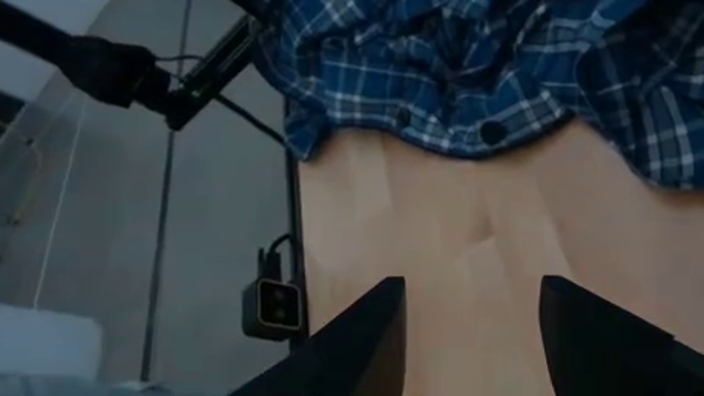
How far does the plaid cloth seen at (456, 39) sit from the gripper fingertips? Use millimeters. Roughly is fine.
Roughly 317 mm
